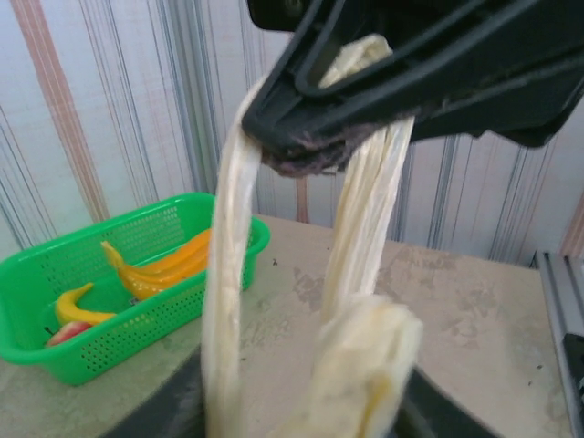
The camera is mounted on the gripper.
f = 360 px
the spot at (73,240) distance from lens (cm): 59
camera proximity the spot at (57,358) vs the spot at (510,338): spot at (57,358)
depth of the spot at (285,154) (cm): 7
distance between the spot at (510,338) and the spot at (73,240) (cm): 68
the spot at (380,324) camera distance (cm): 7
the spot at (526,359) range from camera (cm): 45
point-to-point distance the spot at (526,359)–the spot at (57,358) (cm): 57
